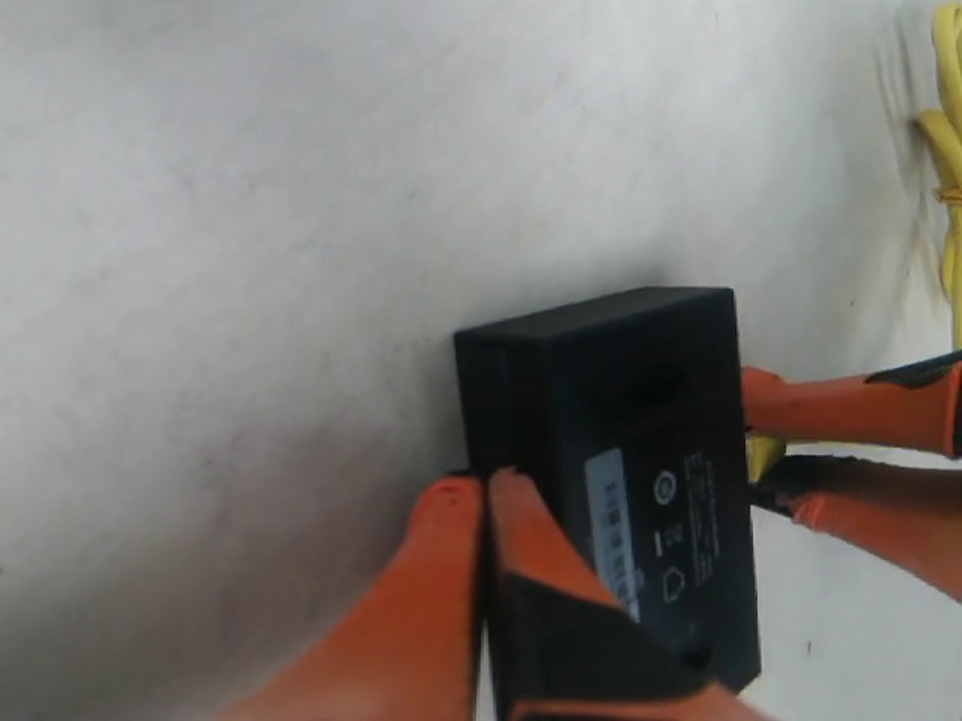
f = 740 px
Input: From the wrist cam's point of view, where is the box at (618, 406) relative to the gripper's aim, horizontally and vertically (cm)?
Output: right by 2.1, up by 1.7
